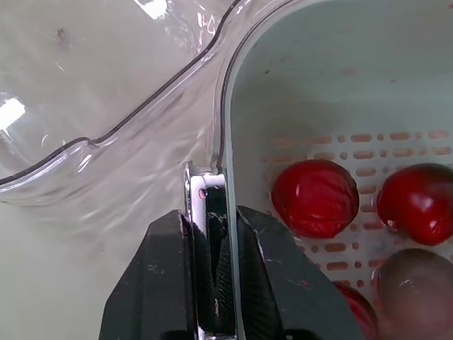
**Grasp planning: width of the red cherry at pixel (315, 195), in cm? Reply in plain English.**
I'd put it at 3.0 centimeters.

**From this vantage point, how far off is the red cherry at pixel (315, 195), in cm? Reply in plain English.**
It's roughly 12.8 centimeters from the lens.

